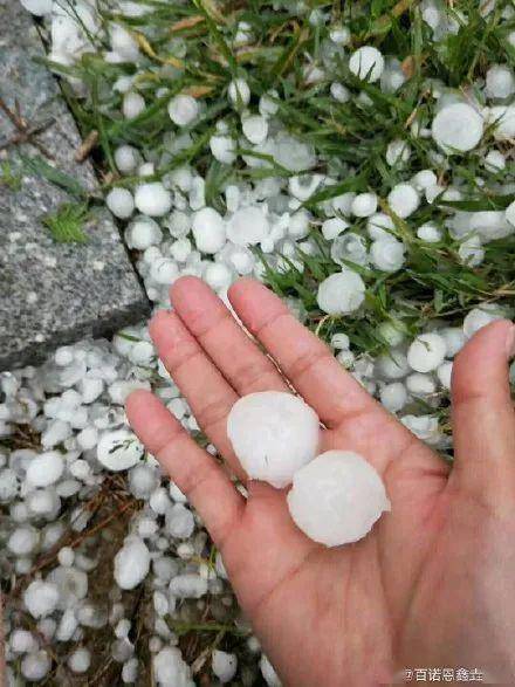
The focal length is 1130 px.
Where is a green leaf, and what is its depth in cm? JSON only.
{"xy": [53, 174], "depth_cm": 57.0}
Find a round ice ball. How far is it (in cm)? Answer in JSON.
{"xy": [337, 497], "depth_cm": 44.1}
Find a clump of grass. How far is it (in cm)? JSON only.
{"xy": [68, 222], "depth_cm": 56.6}
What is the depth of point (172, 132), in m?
0.57
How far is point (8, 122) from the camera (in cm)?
58.1
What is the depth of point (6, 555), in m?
0.55
